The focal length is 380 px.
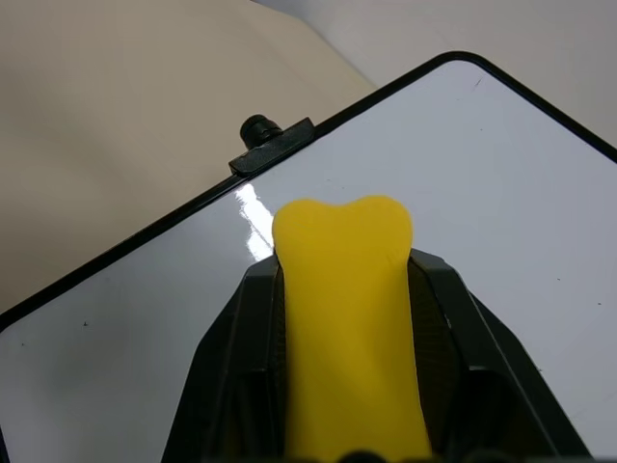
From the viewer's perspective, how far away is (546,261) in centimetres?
11.2

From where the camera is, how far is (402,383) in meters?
0.079

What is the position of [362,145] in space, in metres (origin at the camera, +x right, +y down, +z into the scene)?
(0.020, -0.030, 0.132)

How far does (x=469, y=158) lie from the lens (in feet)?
0.420

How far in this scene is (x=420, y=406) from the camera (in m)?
0.076

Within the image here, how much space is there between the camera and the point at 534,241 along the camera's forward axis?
0.376ft

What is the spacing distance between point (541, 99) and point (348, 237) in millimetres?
102

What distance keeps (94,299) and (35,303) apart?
1.7 centimetres

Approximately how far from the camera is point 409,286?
8.9cm

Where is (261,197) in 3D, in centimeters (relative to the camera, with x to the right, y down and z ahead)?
(-1.4, -1.1, 12.4)

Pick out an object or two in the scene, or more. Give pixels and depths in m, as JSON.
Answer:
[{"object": "side knob", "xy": [258, 129], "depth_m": 0.131}]

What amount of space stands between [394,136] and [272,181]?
4.6cm

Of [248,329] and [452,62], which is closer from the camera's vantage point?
[248,329]

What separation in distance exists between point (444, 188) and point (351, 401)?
0.250 ft

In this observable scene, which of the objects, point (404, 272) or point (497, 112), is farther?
point (497, 112)

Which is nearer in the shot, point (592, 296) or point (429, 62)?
point (592, 296)

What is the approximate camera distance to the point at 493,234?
0.381 feet

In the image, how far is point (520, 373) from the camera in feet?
0.202
